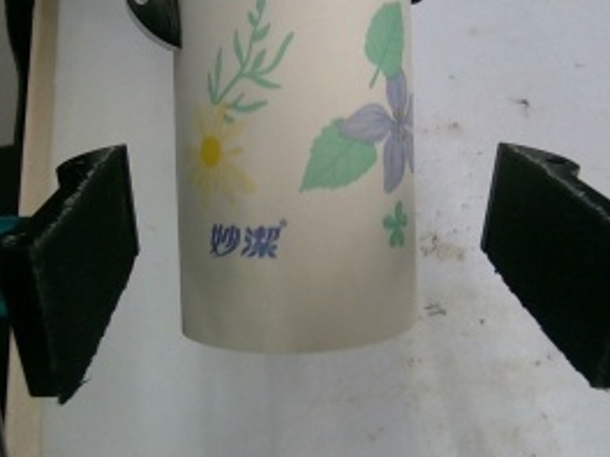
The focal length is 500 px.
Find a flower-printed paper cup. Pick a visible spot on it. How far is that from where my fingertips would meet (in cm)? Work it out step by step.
Where the fingertips would meet: pixel (309, 231), depth: about 11.2 cm
Flower-printed paper cup: pixel (296, 75), depth: about 8.8 cm
Ahead = object depth - fingertip depth = 8.8 - 11.2 = -2.4 cm
Right of the fingertips: about -0.4 cm
Down from the fingertips: about -2.9 cm
Total distance = sqrt(ahead^2 + right^2 + down^2) = sqrt((-2.4)^2 + (-0.4)^2 + (-2.9)^2) = 3.8 cm
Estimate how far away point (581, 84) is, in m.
0.301
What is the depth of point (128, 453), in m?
0.179
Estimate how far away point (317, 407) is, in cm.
19.3
